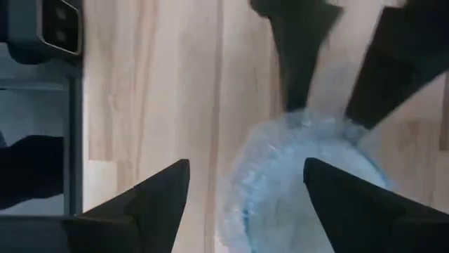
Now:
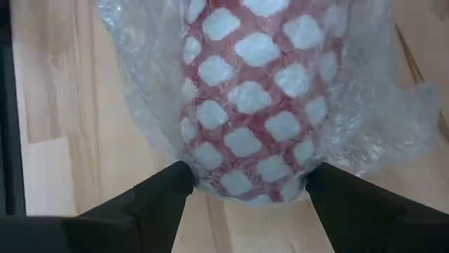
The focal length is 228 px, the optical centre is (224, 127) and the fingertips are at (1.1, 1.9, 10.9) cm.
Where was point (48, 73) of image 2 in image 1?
[107, 109]
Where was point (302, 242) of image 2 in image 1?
out of view
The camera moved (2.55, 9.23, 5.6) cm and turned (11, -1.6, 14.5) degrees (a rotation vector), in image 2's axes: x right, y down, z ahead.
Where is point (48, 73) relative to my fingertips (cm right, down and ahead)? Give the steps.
Same point in image 1: (107, 109)
Lens distortion: small
Without the rotation = (107, 109) rotated by (-11, 1.6, -14.5) degrees = (118, 182)
Parallax in y = 182 − 73 = 109 px
Pixels from centre = 182 − 127 = 55 px
Depth = (focal length × move down − pixels from centre × move ahead) / parallax = (228 × 9.23 − 55 × 5.6) / 109 = (2104.44 − 308) / 109 = 1796.44 / 109 = 16.5 cm
Right of the camera ≈ -13.0 cm
Down from the camera ≈ -3.9 cm
Offset = (right, down, depth) − fingertips = (-13.0, -3.9, 16.5) − (1.1, 1.9, 10.9) = (-14.1, -5.8, 5.6) cm
If I closed now, would that point be between the fingertips? no
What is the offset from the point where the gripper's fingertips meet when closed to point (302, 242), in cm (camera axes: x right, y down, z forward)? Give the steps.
Same point in image 1: out of view, so can't triangulate
Depth by eye ≈ 13.8 cm
Right of the camera = (x − centre x) × depth / focal length = (302 − 224) × 13.8 / 228 = 4.7 cm
Down from the camera = (y − centre y) × depth / focal length = (242 − 127) × 13.8 / 228 = 7.0 cm
Offset = (right, down, depth) − fingertips = (4.7, 7.0, 13.8) − (1.1, 1.9, 10.9) = (3.6, 5.1, 2.9) cm
If I closed now, would that point be between the fingertips? no
